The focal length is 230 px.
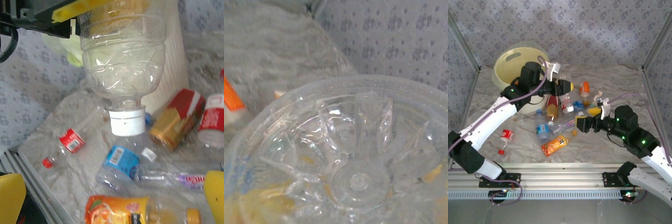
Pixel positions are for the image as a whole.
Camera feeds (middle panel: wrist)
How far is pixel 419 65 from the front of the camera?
2.129 ft

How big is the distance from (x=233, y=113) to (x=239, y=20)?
291 mm

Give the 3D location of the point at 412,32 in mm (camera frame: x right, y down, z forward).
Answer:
(214, -224, 627)

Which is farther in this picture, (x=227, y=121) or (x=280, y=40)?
(x=280, y=40)

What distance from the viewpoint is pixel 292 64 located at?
587 millimetres

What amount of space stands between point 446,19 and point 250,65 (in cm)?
48.7

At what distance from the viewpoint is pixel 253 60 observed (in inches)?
20.96

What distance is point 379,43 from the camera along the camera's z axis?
2.315 ft

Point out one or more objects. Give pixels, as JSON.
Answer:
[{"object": "clear plastic bottle", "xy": [360, 178]}]

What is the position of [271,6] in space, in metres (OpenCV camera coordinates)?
(-0.177, -0.291, 0.657)

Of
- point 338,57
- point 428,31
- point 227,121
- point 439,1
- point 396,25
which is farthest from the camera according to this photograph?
point 338,57

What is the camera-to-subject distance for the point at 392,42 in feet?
2.22

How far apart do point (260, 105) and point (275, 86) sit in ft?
0.21

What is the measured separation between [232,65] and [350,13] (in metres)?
0.41

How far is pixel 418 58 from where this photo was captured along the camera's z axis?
645 millimetres

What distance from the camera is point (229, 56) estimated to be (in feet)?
1.66

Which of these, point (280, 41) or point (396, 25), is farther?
point (396, 25)

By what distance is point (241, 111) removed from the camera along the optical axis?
1.316 ft
